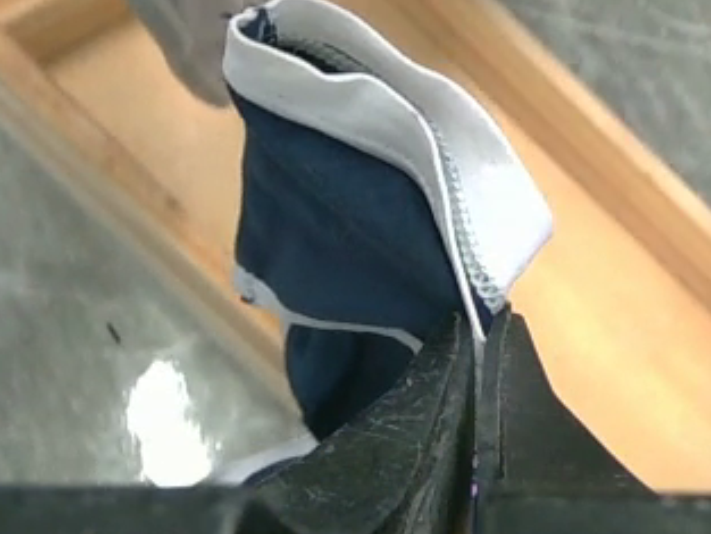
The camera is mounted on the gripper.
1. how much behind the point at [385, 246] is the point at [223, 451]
28.1 centimetres
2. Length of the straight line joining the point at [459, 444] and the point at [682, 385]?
44.6 centimetres
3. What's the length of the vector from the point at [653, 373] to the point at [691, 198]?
10.4 centimetres
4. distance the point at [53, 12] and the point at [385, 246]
34.4 centimetres
